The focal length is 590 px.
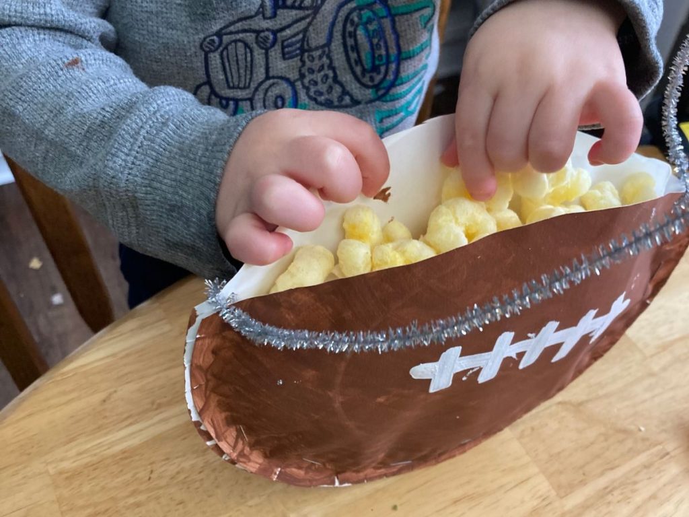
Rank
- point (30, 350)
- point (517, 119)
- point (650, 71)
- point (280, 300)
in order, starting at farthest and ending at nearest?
point (30, 350), point (650, 71), point (517, 119), point (280, 300)

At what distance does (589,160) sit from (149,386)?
0.31 meters

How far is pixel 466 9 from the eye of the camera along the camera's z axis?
1.18 metres

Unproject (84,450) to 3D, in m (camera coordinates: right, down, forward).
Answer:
(-0.16, 0.12, 0.37)

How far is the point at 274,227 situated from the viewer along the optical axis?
271 mm

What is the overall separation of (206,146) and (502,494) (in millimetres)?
269

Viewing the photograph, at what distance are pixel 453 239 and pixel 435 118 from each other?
0.06 meters

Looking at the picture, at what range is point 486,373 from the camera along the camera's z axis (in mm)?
298

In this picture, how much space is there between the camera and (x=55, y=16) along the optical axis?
1.24ft

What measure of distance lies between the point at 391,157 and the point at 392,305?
0.27 feet

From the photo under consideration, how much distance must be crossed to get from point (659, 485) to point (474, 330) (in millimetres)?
203

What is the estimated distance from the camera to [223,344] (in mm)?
258

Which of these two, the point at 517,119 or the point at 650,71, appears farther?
the point at 650,71

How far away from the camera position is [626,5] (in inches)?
11.8

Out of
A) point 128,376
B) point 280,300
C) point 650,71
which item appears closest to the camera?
point 280,300

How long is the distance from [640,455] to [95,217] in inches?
15.1

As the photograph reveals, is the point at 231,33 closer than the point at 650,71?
No

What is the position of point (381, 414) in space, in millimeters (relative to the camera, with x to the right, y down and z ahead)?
(19, 78, 296)

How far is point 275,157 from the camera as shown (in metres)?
0.28

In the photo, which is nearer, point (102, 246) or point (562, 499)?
point (562, 499)

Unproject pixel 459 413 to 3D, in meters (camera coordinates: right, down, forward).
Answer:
(0.06, 0.09, 0.33)

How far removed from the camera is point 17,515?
0.34 m

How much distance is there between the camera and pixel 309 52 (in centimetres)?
47
